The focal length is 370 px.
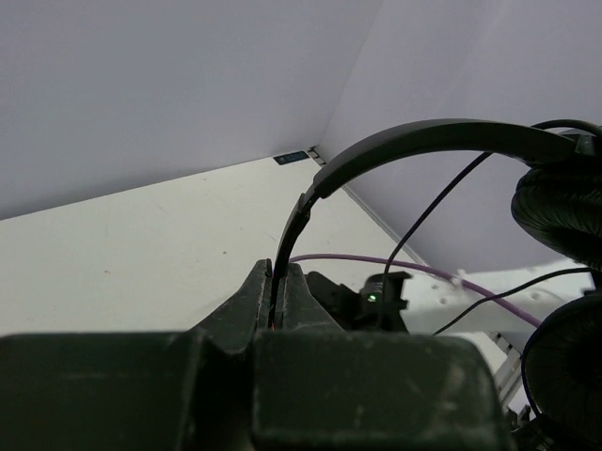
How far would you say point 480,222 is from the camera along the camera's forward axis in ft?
2.599

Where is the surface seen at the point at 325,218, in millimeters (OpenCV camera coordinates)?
(75, -25, 866)

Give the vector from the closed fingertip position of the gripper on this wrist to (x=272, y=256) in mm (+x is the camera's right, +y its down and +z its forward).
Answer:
(-38, 37, 593)

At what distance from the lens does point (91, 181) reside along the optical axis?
686 millimetres

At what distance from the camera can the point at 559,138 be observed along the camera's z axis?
11.0cm

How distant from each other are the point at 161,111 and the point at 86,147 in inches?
5.60

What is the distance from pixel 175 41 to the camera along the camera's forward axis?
586 mm

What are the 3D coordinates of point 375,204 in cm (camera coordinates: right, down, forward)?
(21.7, -6.6, 98.2)

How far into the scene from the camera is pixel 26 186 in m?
0.614

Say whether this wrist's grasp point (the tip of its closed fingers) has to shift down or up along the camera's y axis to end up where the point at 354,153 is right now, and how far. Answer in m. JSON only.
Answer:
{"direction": "up", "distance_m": 0.040}

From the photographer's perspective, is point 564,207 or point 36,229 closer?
point 564,207

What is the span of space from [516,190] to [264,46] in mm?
669

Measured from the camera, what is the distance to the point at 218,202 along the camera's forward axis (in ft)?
2.603

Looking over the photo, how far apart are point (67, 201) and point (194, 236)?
24.3 centimetres

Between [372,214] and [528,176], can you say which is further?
[372,214]

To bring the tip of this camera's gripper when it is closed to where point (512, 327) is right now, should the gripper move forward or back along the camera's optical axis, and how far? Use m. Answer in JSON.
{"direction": "forward", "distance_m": 0.226}

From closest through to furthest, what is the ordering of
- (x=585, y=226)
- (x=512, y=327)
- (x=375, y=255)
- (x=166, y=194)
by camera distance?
(x=585, y=226) → (x=512, y=327) → (x=166, y=194) → (x=375, y=255)

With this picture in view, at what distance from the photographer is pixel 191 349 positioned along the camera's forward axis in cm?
4.0

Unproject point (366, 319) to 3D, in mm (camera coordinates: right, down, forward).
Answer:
(85, 107, 435)

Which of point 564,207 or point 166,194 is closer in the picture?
point 564,207

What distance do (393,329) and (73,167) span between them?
1.939ft

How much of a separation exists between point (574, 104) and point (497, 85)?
0.132 meters

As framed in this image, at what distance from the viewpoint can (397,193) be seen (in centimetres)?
92.2

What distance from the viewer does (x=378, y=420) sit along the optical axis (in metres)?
0.030

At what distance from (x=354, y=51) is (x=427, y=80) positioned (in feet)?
0.631

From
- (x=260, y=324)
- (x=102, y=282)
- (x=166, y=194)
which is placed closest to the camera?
(x=260, y=324)

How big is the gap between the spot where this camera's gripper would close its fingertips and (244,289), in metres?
0.039
